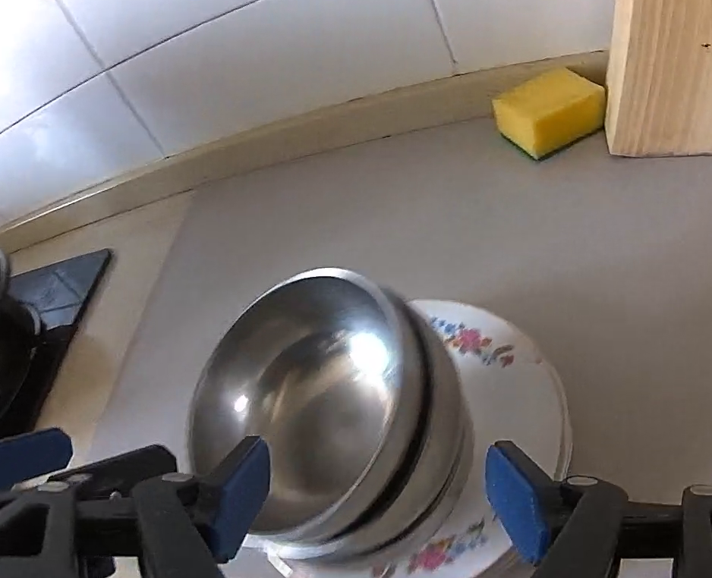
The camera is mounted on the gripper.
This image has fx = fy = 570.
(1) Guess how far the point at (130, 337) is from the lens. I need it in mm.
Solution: ~474 mm.
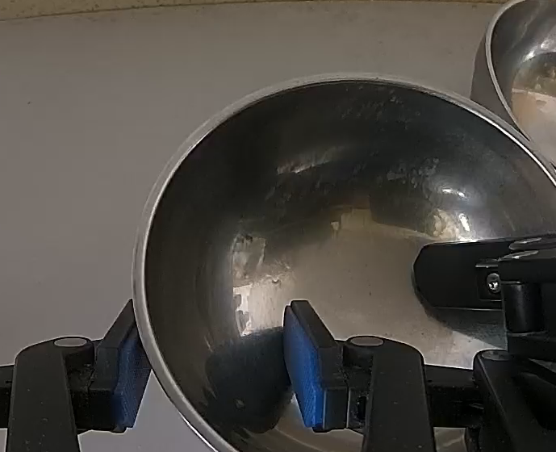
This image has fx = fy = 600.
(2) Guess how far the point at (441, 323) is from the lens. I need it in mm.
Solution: ~164 mm.
